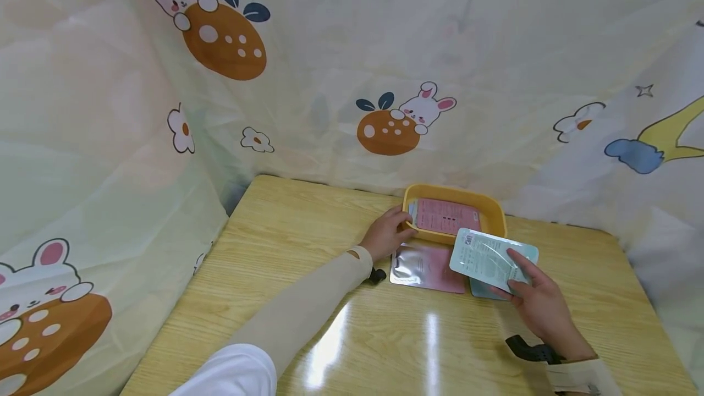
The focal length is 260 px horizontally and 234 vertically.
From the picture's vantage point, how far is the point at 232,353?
1.042 feet

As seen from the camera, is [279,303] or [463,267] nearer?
[279,303]

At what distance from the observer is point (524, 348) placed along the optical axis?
0.428m

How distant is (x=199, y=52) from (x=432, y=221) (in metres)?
0.626

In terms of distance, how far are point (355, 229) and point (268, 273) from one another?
0.233 meters

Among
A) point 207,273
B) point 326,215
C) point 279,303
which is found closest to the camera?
point 279,303

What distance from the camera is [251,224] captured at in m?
0.643

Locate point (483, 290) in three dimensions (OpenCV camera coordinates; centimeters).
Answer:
(29.4, 22.8, 56.6)

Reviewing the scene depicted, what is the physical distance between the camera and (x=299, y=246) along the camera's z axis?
24.23 inches

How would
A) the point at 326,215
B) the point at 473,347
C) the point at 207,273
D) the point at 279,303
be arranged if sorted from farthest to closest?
the point at 326,215 > the point at 207,273 > the point at 473,347 > the point at 279,303

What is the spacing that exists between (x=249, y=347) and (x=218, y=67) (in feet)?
1.659

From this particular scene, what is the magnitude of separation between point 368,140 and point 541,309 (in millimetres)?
461

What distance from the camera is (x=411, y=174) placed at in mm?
645

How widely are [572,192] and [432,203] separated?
311 millimetres

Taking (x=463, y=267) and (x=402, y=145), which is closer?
(x=463, y=267)

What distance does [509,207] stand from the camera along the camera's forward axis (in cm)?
68.0

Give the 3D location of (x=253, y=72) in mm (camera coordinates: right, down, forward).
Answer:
(-177, -255, 469)

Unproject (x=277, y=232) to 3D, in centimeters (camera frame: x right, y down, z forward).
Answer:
(-17.8, 9.7, 63.2)

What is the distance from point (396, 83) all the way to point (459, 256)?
0.388 m

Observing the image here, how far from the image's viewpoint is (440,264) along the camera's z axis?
595 mm

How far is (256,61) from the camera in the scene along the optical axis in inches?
17.56

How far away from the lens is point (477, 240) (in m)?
0.542
